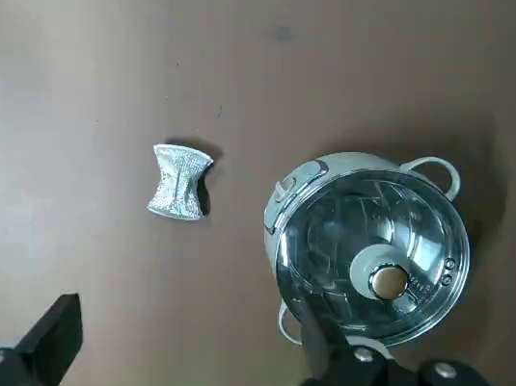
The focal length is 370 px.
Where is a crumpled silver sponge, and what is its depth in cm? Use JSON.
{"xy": [178, 184], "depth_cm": 58.1}
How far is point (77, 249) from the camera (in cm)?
63.5
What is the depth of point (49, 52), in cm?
58.2
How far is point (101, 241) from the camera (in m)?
0.629
